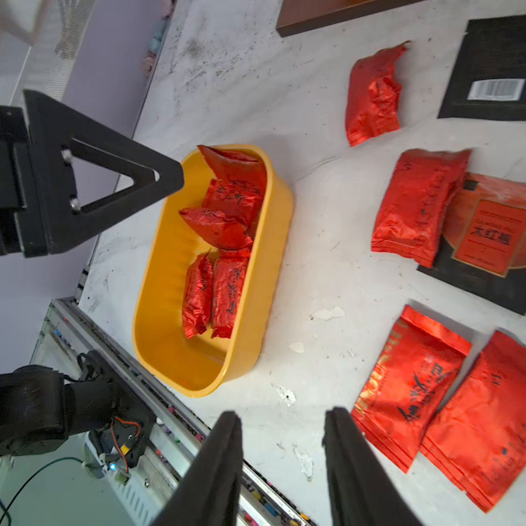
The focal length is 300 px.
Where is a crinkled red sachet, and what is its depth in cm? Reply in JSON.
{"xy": [374, 86], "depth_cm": 27.7}
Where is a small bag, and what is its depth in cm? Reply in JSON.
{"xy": [424, 353], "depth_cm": 22.9}
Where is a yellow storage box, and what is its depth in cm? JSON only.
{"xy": [199, 362], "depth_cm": 35.4}
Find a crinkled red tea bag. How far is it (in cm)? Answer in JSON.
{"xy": [196, 313], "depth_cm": 34.4}
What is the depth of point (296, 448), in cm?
28.5
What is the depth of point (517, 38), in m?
0.25
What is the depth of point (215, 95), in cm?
46.5
